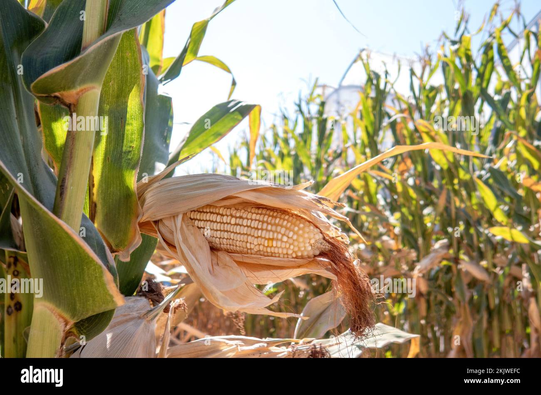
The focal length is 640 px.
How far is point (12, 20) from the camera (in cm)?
66.7
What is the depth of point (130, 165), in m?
0.71
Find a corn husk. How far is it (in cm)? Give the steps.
Position in the image: (259, 269)
Endpoints: (140, 223), (483, 156)
Apparent size = √((483 - 140)² + (223 - 156)²) = 349 px
True size ≈ 38.4 cm
Distance = focal length × true size / apparent size = 640 × 38.4 / 349 = 70.4 cm
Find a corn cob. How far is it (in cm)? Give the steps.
Position in the image: (259, 232)
Endpoints: (187, 216), (329, 244)
Apparent size = √((329 - 187)² + (244 - 216)²) = 145 px
True size ≈ 15.4 cm
Distance = focal length × true size / apparent size = 640 × 15.4 / 145 = 68.0 cm
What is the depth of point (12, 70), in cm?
67.4
